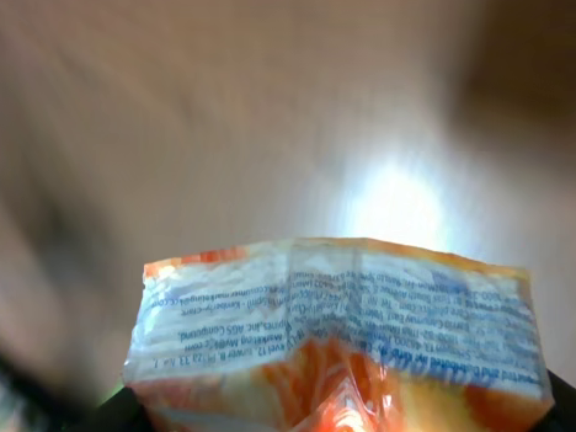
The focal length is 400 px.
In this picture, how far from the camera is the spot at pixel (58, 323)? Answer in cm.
37.9

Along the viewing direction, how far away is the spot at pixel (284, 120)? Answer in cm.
18.5

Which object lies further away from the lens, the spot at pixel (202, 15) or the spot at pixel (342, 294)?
spot at pixel (202, 15)

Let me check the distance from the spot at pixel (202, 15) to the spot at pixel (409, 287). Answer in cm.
17.4

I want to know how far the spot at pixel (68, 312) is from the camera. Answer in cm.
36.1

